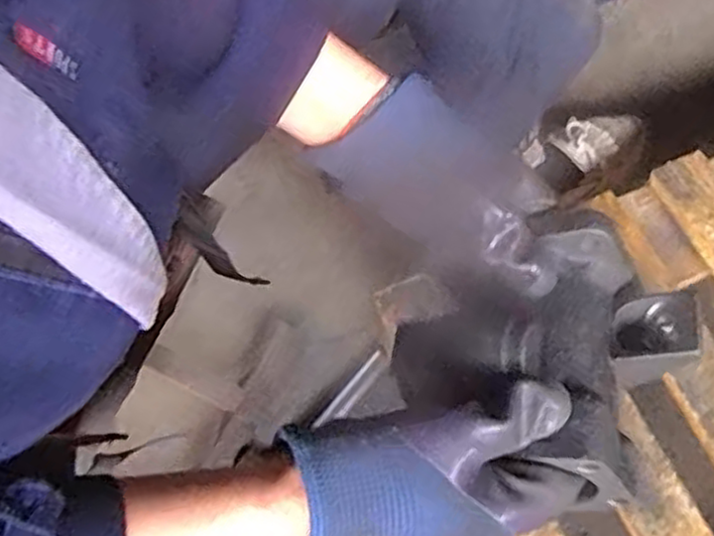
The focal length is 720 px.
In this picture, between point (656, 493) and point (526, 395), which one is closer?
point (526, 395)

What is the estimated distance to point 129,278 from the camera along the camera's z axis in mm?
239

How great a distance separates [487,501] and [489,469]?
16 mm

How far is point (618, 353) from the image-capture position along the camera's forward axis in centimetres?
36.9

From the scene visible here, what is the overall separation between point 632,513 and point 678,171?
304 mm

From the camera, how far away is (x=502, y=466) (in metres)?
0.320

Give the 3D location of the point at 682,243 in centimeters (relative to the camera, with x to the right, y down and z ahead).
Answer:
(28.3, -2.1, 60.1)

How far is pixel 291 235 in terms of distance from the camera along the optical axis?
76.4 centimetres

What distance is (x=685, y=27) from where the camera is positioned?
88.5 cm

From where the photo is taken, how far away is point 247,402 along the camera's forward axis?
2.258ft

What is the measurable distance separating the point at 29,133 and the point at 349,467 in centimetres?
17.7

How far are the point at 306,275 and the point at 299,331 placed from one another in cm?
6.0

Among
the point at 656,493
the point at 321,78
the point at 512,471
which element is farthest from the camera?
the point at 656,493

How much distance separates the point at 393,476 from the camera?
30.1 centimetres

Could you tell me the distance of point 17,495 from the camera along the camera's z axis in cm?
27.6

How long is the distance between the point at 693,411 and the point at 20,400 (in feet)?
1.538

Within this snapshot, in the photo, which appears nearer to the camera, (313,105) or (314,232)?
(313,105)

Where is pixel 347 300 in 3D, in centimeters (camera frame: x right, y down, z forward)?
(-0.9, 3.4, 74.6)

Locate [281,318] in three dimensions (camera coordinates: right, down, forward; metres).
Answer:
(-0.075, 0.051, 0.733)

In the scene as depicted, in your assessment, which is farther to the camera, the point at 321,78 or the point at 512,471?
the point at 321,78

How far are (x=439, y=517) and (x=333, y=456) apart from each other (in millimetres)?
54

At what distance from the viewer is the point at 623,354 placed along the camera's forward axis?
14.46 inches

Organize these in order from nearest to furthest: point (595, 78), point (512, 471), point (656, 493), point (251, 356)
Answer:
point (512, 471) < point (656, 493) < point (251, 356) < point (595, 78)
